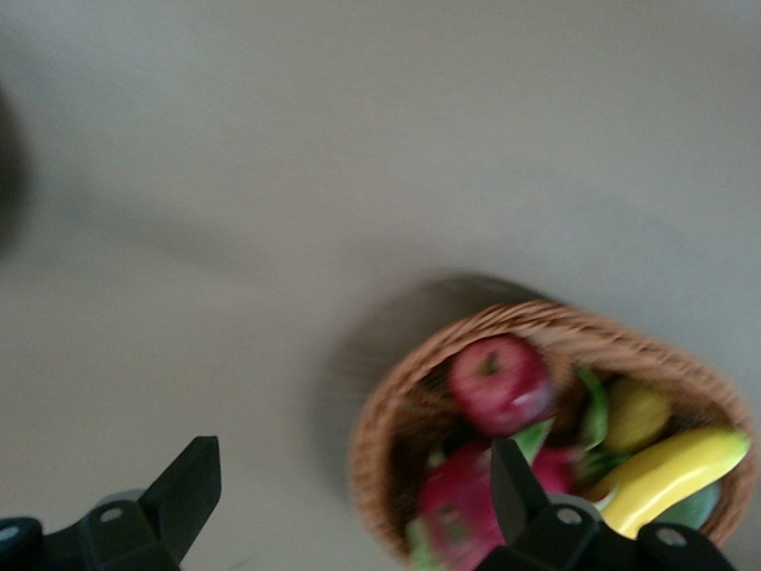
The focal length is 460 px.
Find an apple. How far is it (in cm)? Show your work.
Pixel: (497, 380)
Endpoints: (480, 339), (521, 427)
Span in pixels = √((521 - 480)² + (427 - 339)²) = 97 px
Actual span ≈ 6.7 cm
Distance from the camera = focal length × actual span / span in pixels = 460 × 6.7 / 97 = 31.8 cm
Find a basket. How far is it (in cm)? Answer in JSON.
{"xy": [410, 411], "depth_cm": 36.2}
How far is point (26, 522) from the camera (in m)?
0.10
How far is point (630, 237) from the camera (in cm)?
37.6
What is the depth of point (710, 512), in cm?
36.3
